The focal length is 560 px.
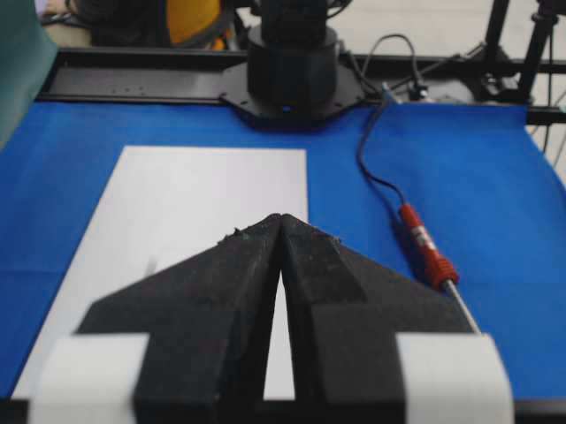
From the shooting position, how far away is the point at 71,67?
864 mm

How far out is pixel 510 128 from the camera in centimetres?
74.3

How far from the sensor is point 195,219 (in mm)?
563

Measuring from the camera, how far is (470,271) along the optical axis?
1.660ft

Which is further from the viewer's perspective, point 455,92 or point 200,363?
point 455,92

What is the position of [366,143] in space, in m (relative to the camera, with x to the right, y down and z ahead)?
(0.116, -0.081, 0.701)

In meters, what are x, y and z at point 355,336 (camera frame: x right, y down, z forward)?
(0.010, 0.016, 0.070)

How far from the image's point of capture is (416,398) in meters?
0.063

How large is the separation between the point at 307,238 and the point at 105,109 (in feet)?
2.309

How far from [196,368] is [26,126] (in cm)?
74.5

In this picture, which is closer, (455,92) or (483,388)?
(483,388)

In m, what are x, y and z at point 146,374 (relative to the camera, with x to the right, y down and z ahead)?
(-0.014, 0.019, 0.064)

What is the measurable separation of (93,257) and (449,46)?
40.57 inches

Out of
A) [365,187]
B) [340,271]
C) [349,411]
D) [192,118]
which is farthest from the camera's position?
[192,118]

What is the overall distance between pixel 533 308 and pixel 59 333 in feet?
1.264

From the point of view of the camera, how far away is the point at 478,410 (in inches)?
2.47

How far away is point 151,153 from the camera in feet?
2.211

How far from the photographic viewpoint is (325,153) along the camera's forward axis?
681 mm

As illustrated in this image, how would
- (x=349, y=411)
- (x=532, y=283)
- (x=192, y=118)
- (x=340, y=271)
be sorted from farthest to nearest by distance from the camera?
(x=192, y=118) > (x=532, y=283) > (x=340, y=271) > (x=349, y=411)

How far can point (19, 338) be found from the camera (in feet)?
1.421

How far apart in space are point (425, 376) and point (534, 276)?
490 mm

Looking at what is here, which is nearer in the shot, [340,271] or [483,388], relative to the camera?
[483,388]

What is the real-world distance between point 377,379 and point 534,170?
0.661 metres
